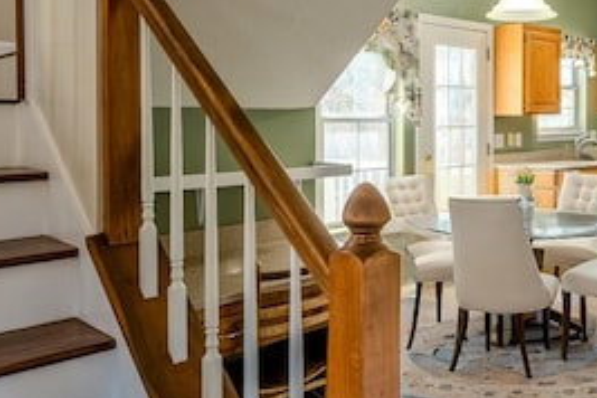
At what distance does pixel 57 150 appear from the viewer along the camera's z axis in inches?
82.6

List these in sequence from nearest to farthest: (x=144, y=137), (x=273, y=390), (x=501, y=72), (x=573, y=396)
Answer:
(x=144, y=137) < (x=273, y=390) < (x=573, y=396) < (x=501, y=72)

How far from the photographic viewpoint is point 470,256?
3.22 meters

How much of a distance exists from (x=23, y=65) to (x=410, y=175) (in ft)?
10.6

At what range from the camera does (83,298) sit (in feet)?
6.28

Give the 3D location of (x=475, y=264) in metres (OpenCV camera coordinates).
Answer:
(0.86, 0.32, 3.23)

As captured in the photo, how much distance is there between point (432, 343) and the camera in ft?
12.9

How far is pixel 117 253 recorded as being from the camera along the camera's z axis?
184 cm

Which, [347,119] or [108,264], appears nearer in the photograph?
[108,264]

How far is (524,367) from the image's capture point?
132 inches

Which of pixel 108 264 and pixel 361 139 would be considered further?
pixel 361 139

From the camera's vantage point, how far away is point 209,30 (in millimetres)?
2387

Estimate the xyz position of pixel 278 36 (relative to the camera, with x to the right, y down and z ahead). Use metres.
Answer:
(-0.06, -0.61, 2.57)

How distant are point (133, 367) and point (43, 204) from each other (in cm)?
64

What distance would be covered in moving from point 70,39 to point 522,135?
4807 millimetres

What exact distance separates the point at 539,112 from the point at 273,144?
10.4 feet

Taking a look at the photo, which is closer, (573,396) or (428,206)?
(573,396)

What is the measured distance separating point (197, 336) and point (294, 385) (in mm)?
496

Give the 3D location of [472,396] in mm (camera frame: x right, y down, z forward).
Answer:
(820, 916, 3136)

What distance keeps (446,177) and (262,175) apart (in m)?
4.28

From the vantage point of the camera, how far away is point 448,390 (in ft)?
10.6

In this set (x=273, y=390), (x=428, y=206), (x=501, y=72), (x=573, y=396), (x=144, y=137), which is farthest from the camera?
(x=501, y=72)

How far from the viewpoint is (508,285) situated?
3.20 m
